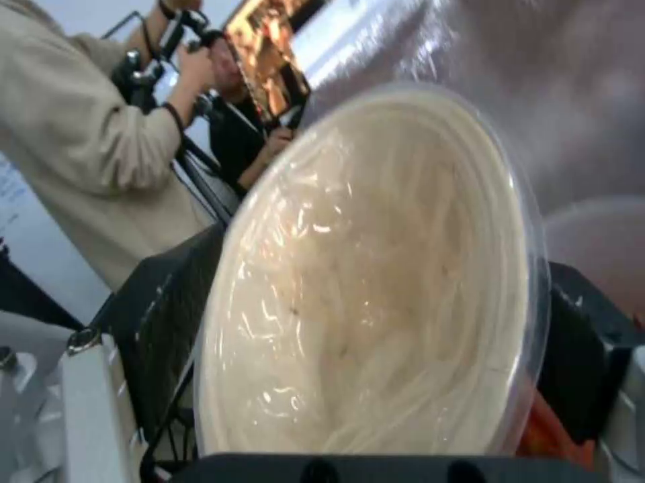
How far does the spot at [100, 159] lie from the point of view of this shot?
~77.4 cm.
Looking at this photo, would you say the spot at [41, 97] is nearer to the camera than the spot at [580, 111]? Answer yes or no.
No.
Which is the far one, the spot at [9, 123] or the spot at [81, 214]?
The spot at [81, 214].
